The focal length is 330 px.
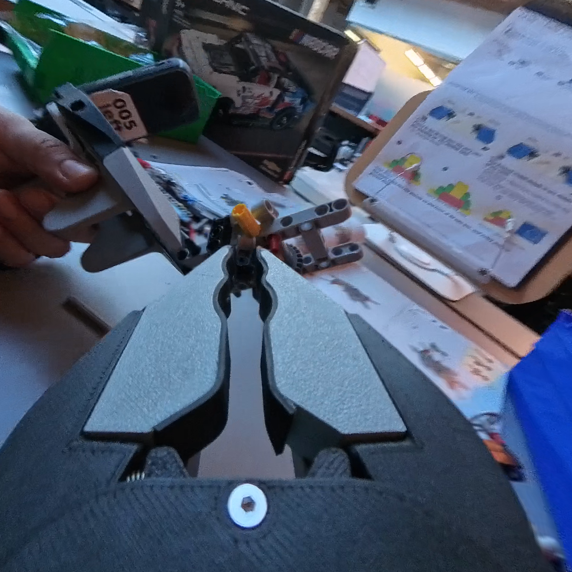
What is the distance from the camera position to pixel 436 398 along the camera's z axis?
0.076 meters

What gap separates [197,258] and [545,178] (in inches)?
22.40

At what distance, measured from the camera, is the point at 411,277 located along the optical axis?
0.595m

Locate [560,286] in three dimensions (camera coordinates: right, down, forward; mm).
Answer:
(1241, -3, 1685)

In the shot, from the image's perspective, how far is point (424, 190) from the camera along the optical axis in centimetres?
55.6

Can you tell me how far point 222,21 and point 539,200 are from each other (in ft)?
2.052

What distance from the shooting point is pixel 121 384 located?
0.070 metres

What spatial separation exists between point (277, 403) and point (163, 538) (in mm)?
32

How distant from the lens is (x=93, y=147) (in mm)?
158

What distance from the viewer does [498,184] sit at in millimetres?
535

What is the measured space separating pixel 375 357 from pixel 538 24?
806 mm

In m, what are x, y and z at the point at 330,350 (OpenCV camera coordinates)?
(0.010, 0.016, 0.085)

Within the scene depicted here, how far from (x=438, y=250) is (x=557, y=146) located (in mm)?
225

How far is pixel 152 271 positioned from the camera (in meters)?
0.276

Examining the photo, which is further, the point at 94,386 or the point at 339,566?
the point at 94,386

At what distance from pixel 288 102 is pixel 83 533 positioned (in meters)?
0.688

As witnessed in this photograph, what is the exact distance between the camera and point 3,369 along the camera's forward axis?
15.8cm

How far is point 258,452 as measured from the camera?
19.8 cm

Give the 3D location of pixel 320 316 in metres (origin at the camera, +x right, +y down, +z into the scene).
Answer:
(0.009, 0.009, 0.096)
